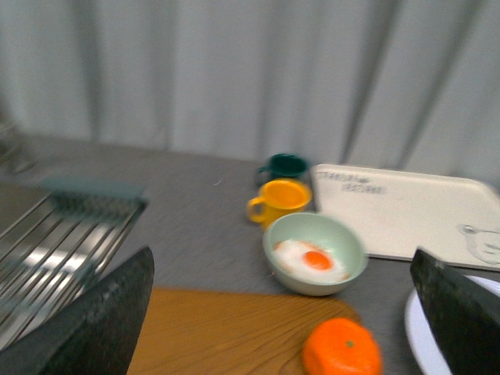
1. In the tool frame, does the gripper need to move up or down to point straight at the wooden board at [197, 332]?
Down
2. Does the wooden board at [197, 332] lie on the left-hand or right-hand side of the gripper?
Left
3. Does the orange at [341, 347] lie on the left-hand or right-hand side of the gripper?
Right
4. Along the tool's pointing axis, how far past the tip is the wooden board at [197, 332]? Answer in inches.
5.8 in
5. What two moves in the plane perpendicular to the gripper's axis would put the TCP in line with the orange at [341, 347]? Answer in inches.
Right 3.0 in, down 8.0 in
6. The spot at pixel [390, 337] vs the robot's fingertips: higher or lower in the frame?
Lower
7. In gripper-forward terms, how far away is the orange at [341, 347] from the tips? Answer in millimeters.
101 mm
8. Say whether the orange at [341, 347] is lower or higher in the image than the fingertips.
Lower
